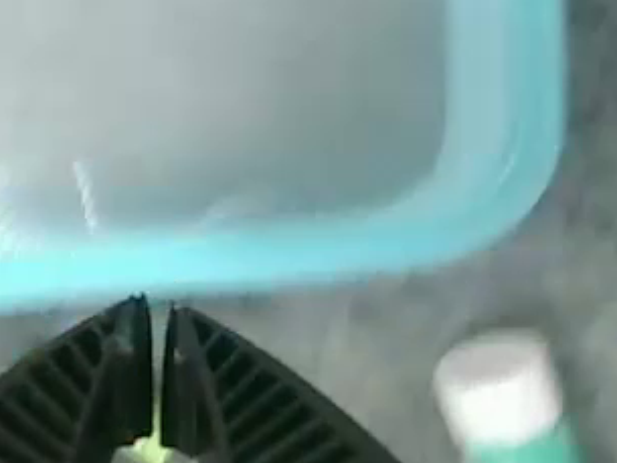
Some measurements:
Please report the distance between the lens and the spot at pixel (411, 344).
Looks like 0.180 m.

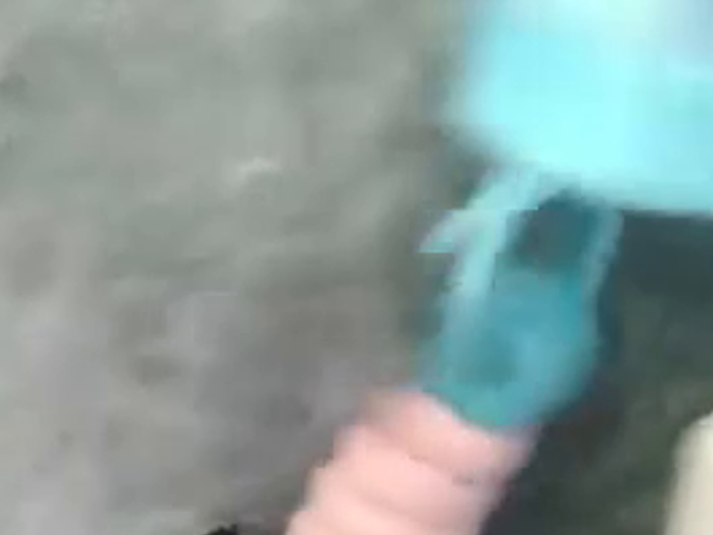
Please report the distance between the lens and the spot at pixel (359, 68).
Looks like 0.108 m.

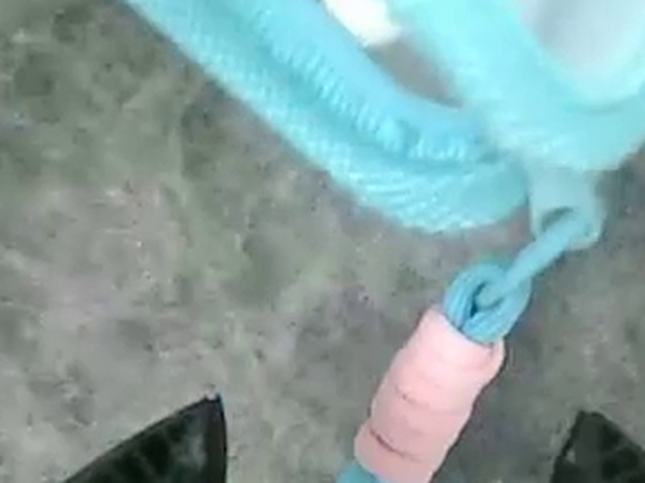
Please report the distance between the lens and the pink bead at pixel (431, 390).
Looks like 0.162 m.

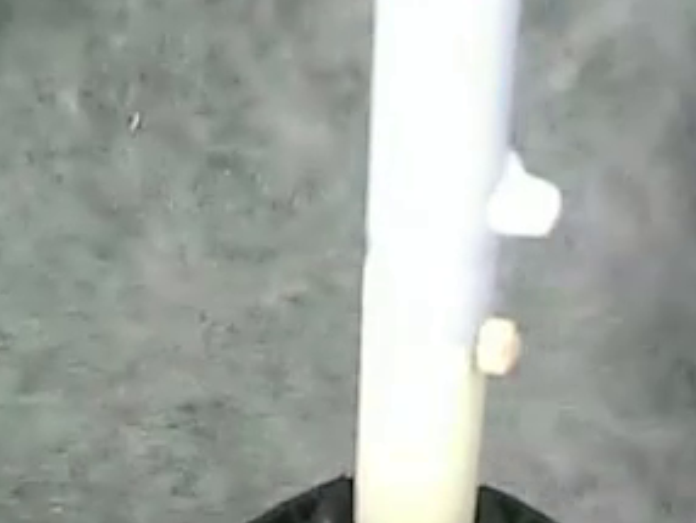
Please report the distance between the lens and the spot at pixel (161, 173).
Looks like 0.204 m.

